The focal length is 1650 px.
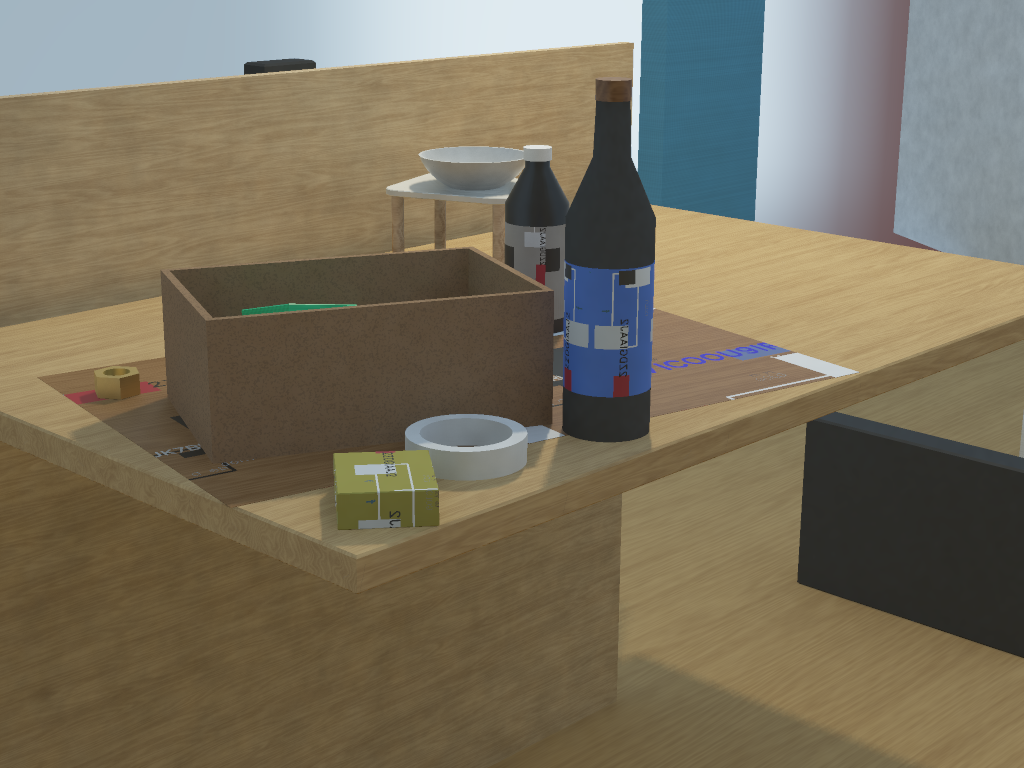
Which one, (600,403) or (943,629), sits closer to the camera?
(600,403)

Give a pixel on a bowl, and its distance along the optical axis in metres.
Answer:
(473,172), 1.962 metres

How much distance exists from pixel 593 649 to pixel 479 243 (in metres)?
0.814

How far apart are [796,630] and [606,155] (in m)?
1.869

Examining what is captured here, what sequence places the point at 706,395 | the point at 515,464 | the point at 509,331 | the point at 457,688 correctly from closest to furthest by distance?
the point at 515,464
the point at 509,331
the point at 706,395
the point at 457,688

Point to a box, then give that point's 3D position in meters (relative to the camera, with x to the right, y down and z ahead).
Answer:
(385,490), at (-0.092, 0.078, 1.201)

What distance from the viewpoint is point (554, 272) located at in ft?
5.682

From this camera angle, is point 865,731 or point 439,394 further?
point 865,731

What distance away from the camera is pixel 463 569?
242.9 centimetres

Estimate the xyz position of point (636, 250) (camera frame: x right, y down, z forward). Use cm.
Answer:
(10.3, -11.0, 136.0)

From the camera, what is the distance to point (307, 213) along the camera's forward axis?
6.820 feet

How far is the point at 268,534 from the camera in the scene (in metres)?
1.224

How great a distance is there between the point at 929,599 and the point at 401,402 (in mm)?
1914

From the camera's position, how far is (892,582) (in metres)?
3.102

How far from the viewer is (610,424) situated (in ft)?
4.580

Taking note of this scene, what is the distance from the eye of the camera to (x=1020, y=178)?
19.046 ft

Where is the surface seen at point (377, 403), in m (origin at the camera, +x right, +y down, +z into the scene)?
(-0.113, 0.016, 1.382)

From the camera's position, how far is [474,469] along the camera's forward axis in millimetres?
1305

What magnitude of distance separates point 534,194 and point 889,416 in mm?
2798
